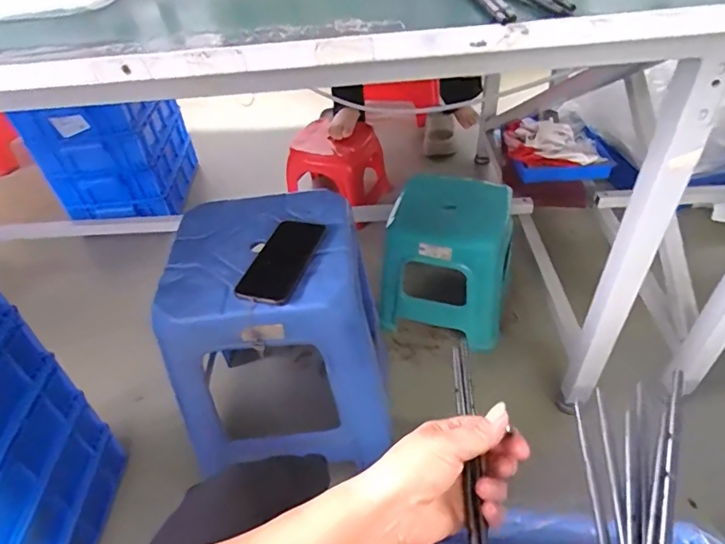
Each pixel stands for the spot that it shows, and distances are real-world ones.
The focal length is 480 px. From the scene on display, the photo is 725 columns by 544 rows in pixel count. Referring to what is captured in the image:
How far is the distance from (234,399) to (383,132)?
3.392 ft

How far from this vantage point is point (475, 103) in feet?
5.280

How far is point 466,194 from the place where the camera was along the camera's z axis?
3.338ft

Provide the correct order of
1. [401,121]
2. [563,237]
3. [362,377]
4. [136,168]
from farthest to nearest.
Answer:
[401,121] → [563,237] → [136,168] → [362,377]

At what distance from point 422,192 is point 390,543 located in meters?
0.774

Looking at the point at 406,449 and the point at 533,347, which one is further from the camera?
the point at 533,347

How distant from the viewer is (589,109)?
1.432m

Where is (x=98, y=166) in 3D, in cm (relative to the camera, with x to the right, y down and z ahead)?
(-75.0, -29.9, 137.0)

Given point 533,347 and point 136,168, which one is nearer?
point 533,347

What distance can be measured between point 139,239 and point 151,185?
161 mm

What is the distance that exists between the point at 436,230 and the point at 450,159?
776 millimetres

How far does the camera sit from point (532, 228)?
1.186 m

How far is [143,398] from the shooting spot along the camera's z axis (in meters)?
1.017

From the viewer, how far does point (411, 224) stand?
99.3cm

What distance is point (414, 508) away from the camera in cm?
33.4

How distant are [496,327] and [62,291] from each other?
130.6 centimetres

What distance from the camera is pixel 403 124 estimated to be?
1683mm

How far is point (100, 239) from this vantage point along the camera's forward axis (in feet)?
4.560

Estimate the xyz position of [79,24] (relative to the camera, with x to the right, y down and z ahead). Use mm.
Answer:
(-319, -279, 545)

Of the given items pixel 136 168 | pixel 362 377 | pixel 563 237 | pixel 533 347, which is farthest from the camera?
pixel 563 237

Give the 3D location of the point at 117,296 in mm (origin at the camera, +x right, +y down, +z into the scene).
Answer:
(-782, 79, 1543)

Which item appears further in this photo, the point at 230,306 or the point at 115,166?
the point at 115,166

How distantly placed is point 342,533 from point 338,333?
34.8 centimetres
